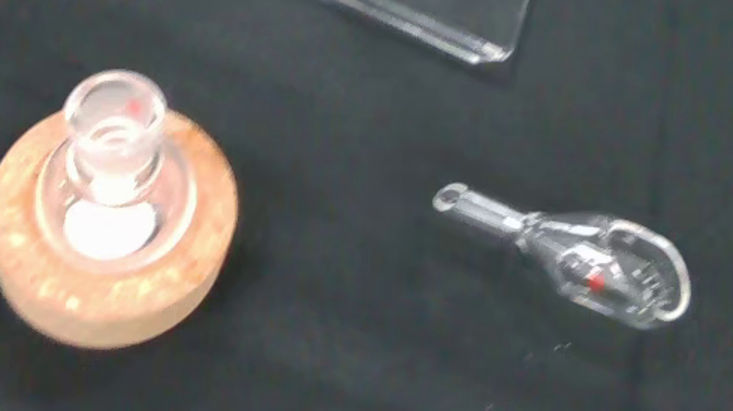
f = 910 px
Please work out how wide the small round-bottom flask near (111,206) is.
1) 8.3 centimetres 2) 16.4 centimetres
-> 1)
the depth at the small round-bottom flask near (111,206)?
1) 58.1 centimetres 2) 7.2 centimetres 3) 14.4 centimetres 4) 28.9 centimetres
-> 4)
